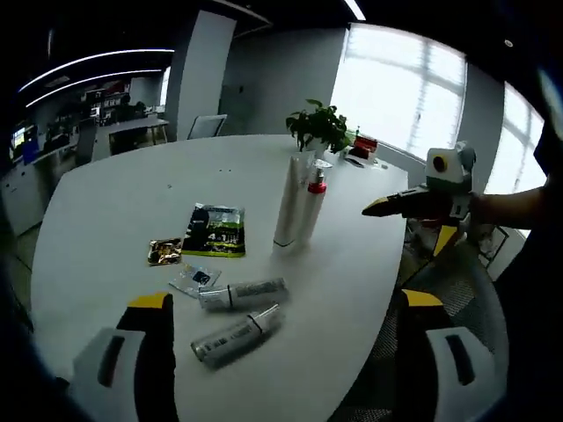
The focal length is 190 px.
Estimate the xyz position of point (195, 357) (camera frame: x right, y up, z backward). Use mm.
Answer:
(-107, -176, -149)

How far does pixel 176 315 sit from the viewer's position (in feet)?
0.62

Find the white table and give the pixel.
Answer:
[114,202]

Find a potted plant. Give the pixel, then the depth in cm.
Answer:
(319, 127), 94.5 cm

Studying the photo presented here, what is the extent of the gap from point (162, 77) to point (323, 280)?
746.5cm

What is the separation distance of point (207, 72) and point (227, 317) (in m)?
3.12

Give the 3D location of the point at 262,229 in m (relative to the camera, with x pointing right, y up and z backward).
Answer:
(-0.049, -0.041, -0.389)

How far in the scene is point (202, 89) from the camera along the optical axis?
220.3 cm

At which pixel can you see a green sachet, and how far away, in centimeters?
[216, 230], 35.2 centimeters

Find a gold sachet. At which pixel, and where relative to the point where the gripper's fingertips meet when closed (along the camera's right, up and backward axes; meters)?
(164, 251), offset (-0.213, -0.024, -0.150)

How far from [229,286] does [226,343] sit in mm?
82

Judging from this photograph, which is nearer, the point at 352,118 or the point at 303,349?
the point at 303,349

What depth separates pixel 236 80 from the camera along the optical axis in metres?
3.00

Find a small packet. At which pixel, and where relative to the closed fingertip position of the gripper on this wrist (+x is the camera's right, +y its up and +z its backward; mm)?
[195, 278], offset (-136, -54, -125)

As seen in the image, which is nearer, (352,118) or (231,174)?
(231,174)

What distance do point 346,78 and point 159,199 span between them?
2.72 metres

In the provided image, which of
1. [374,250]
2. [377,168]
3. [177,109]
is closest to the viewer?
[374,250]

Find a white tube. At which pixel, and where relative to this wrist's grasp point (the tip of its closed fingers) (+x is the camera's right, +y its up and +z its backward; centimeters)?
(288, 202), offset (0.7, 6.1, -14.4)

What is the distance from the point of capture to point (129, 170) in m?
0.51

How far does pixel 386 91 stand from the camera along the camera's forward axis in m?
1.80

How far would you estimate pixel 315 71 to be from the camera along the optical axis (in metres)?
2.19

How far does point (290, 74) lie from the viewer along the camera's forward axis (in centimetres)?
240.8

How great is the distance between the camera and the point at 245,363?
160mm
